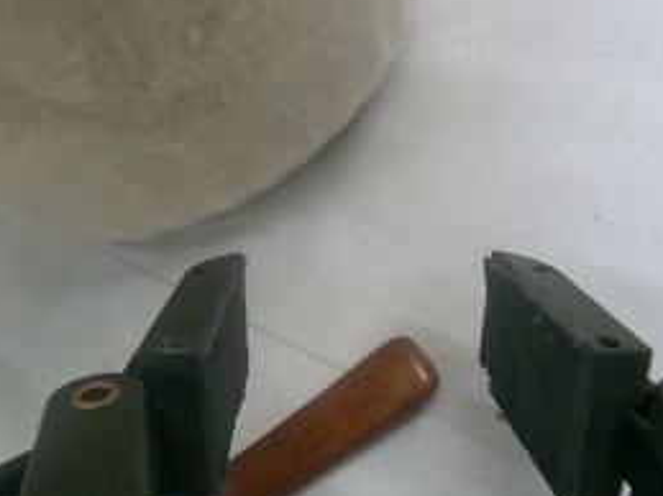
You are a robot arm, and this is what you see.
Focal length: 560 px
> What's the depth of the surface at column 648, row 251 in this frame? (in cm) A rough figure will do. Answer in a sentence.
Along the camera's viewing axis, the surface at column 648, row 251 is 13 cm out.
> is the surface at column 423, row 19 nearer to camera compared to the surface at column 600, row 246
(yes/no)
No
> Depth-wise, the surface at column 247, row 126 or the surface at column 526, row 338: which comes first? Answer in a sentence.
Of the surface at column 247, row 126 and the surface at column 526, row 338, the camera is closer to the surface at column 526, row 338.
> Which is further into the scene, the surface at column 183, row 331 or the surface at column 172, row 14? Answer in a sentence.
Given the surface at column 183, row 331 and the surface at column 172, row 14, the farther one from the lens is the surface at column 172, row 14.
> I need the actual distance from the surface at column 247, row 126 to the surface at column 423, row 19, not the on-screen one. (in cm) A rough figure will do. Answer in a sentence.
The Euclidean distance from the surface at column 247, row 126 to the surface at column 423, row 19 measures 9 cm.
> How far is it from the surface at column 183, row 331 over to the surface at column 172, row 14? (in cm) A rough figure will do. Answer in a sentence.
Taking depth into account, the surface at column 183, row 331 and the surface at column 172, row 14 are 6 cm apart.
